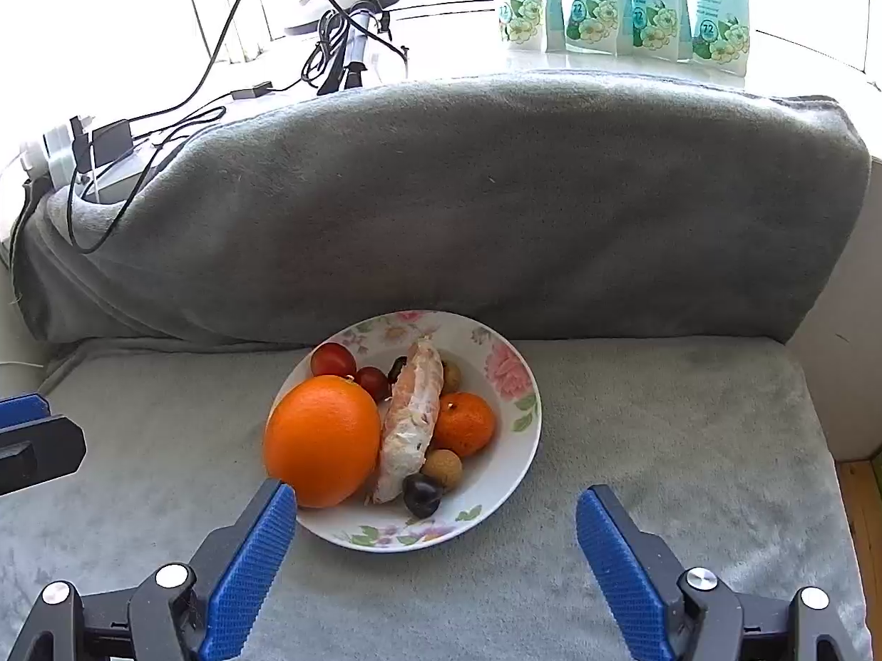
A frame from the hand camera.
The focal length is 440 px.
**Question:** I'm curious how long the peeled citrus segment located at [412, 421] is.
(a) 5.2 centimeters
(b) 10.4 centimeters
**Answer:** b

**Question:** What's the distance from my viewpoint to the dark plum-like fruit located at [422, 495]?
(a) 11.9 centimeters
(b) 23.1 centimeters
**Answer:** b

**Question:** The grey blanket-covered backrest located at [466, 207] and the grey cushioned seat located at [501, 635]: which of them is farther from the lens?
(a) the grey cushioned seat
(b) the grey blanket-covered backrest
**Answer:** b

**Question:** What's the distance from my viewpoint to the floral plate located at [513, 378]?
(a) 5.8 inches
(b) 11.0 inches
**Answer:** b

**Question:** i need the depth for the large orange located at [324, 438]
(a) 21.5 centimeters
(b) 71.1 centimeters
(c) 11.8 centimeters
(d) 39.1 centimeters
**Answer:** a

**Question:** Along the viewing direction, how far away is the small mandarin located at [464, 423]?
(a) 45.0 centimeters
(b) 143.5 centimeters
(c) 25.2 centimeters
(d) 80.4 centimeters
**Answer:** c

